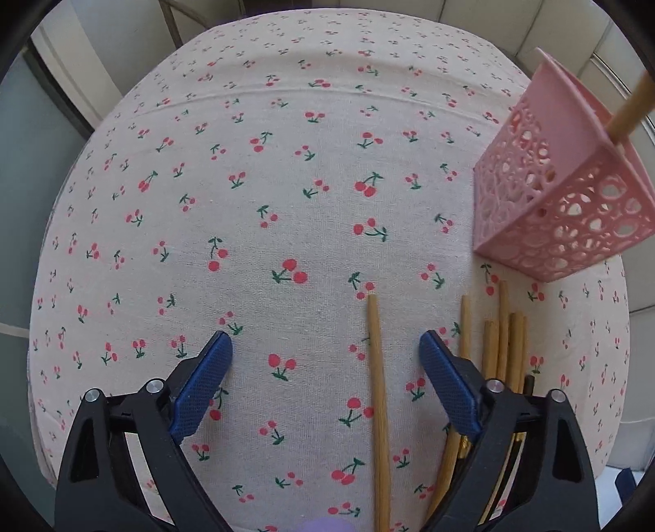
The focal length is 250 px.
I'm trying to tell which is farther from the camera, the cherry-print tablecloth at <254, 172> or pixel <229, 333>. That's the cherry-print tablecloth at <254, 172>.
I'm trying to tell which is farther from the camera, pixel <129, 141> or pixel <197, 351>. That's pixel <129, 141>.
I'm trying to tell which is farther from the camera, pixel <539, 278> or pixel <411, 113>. That's pixel <411, 113>.
